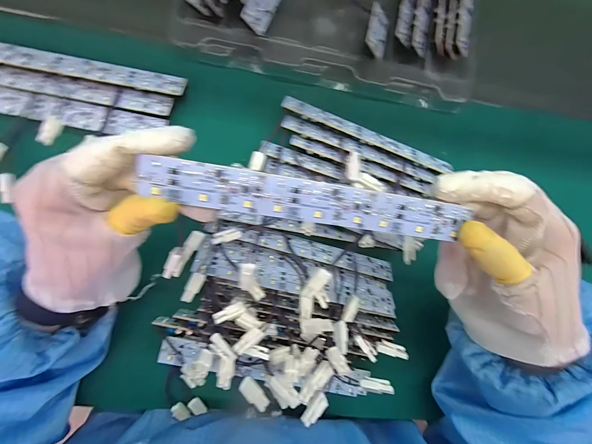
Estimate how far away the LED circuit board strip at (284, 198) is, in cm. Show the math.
Edges: (136, 174), (459, 226)
Real size ~ 18.6 cm
Size in the image = sqrt((459 - 136)**2 + (226 - 174)**2) = 327 px
Focal length ~ 290 px
Distance = focal length * real size / size in the image = 290 * 18.6 / 327 = 16.5 cm
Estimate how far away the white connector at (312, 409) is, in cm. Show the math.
Edges: (325, 394), (303, 424)
Real size ~ 2.9 cm
Size in the image = sqrt((325 - 303)**2 + (424 - 394)**2) = 37 px
Distance = focal length * real size / size in the image = 290 * 2.9 / 37 = 22.7 cm
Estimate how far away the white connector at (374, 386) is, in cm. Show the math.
Edges: (359, 383), (394, 388)
Real size ~ 2.9 cm
Size in the image = sqrt((394 - 359)**2 + (388 - 383)**2) = 35 px
Distance = focal length * real size / size in the image = 290 * 2.9 / 35 = 24.0 cm
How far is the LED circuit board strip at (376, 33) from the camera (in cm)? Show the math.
Edges: (381, 6), (373, 55)
Real size ~ 5.1 cm
Size in the image = sqrt((381 - 373)**2 + (55 - 6)**2) = 50 px
Distance = focal length * real size / size in the image = 290 * 5.1 / 50 = 29.6 cm
